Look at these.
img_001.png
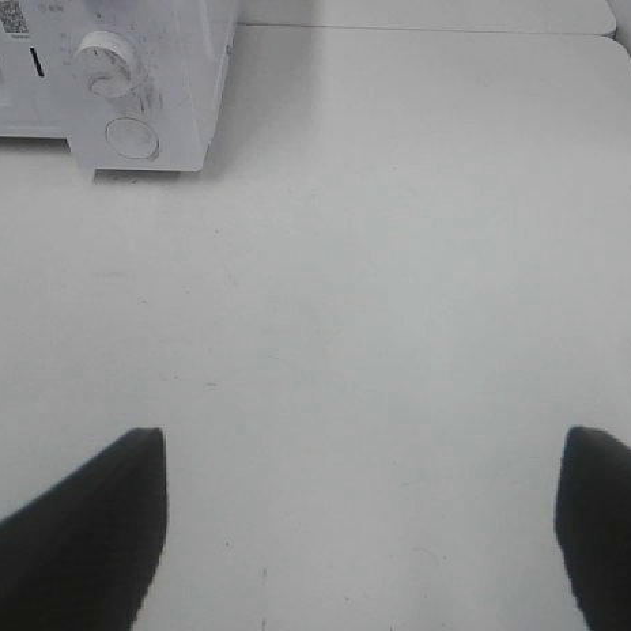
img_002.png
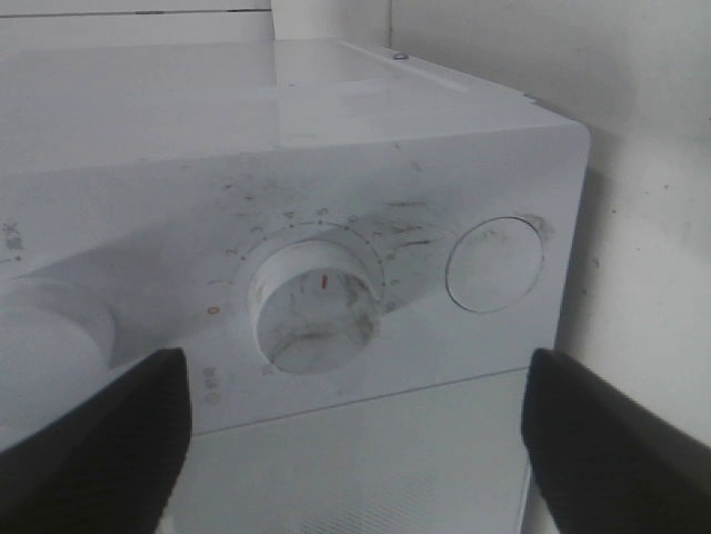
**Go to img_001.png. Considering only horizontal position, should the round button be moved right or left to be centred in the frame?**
right

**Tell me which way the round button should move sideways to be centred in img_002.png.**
left

